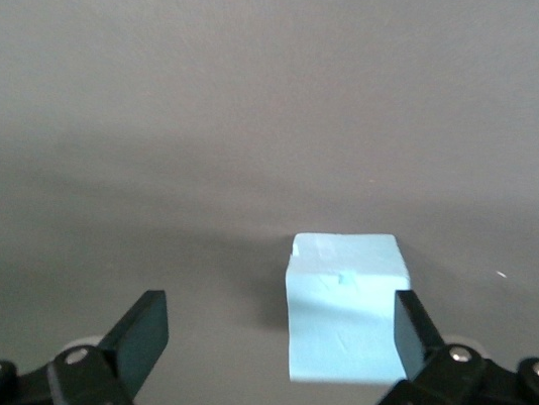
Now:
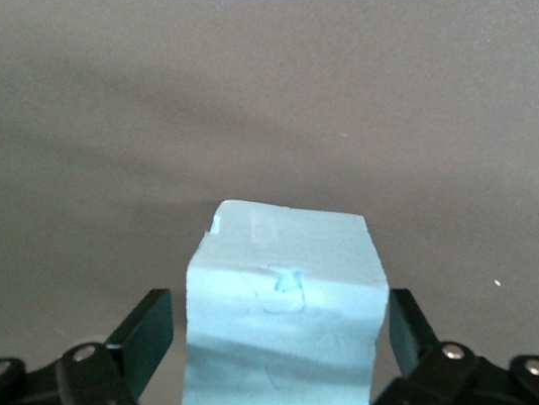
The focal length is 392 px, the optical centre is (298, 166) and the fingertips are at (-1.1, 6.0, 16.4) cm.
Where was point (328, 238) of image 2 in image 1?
[369, 251]
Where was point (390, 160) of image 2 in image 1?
[408, 194]
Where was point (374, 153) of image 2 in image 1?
[396, 190]
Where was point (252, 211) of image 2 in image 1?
[317, 239]
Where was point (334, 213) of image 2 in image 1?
[372, 235]
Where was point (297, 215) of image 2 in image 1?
[347, 239]
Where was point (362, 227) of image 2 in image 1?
[392, 242]
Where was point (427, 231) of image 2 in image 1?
[445, 242]
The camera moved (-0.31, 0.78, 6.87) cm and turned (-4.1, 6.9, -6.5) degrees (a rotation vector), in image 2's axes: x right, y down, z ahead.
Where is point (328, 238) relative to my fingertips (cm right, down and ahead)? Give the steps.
Same point in image 1: (369, 251)
Lens distortion: small
Corrected for the turn = (369, 251) rotated by (4.1, -6.9, 6.5) degrees = (312, 226)
Parallax in x = 312 − 328 = -16 px
Pixels from centre = 312 − 298 = 14 px
Depth = (focal length × move right − pixels from centre × move ahead) ÷ parallax = (392 × (-0.31) − 14 × 6.87) ÷ (-16) = (-121.52 − 96.18) ÷ (-16) = -217.7 ÷ (-16) = 13.6 cm
Right of the camera = (x − centre x) × depth ÷ focal length = (328 − 298) × 13.6 ÷ 392 = 1.0 cm
Down from the camera = (y − centre y) × depth ÷ focal length = (238 − 166) × 13.6 ÷ 392 = 2.5 cm
Offset = (right, down, depth) − fingertips = (1.0, 2.5, 13.6) − (-1.1, 6.0, 16.4) = (2.1, -3.5, -2.8) cm
Would closing now pinch that exact spot? no
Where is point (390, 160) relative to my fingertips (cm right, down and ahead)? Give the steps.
Same point in image 1: (408, 194)
Lens distortion: small
Corrected for the turn = (408, 194) rotated by (4.1, -6.9, 6.5) degrees = (356, 175)
Parallax in x = 356 − 390 = -34 px
Pixels from centre = 356 − 298 = 58 px
Depth = (focal length × move right − pixels from centre × move ahead) ÷ parallax = (392 × (-0.31) − 58 × 6.87) ÷ (-34) = (-121.52 − 398.46) ÷ (-34) = -519.98 ÷ (-34) = 15.3 cm
Right of the camera = (x − centre x) × depth ÷ focal length = (390 − 298) × 15.3 ÷ 392 = 3.6 cm
Down from the camera = (y − centre y) × depth ÷ focal length = (160 − 166) × 15.3 ÷ 392 = -0.2 cm
Offset = (right, down, depth) − fingertips = (3.6, -0.2, 15.3) − (-1.1, 6.0, 16.4) = (4.7, -6.2, -1.1) cm
Would closing now pinch that exact spot? no
